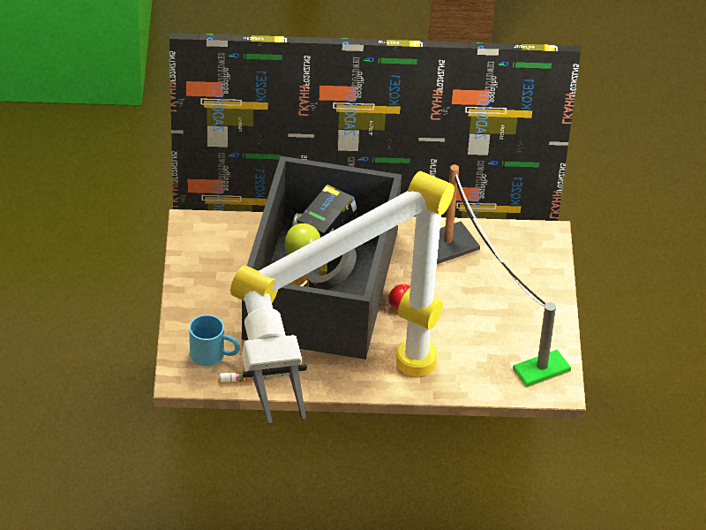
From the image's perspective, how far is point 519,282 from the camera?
16.044 feet

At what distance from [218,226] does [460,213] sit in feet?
2.16

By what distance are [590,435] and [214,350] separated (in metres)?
1.28

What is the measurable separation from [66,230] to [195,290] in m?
1.25

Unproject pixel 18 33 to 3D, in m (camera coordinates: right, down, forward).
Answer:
(-0.886, -0.614, 6.403)

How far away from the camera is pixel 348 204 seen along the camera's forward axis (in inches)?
198.46

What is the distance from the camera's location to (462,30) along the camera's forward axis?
671.2 cm

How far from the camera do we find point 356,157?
214.60 inches

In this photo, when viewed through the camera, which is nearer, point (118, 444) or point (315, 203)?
point (315, 203)

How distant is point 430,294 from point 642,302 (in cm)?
148.2

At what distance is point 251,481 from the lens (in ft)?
18.59

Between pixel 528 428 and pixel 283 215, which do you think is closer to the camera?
pixel 283 215

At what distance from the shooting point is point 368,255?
5141 millimetres

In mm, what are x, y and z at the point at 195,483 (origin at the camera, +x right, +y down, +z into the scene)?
(-369, 511, 5655)

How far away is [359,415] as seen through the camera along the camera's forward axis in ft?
19.10

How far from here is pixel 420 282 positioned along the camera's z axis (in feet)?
15.53

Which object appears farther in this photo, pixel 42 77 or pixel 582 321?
pixel 42 77
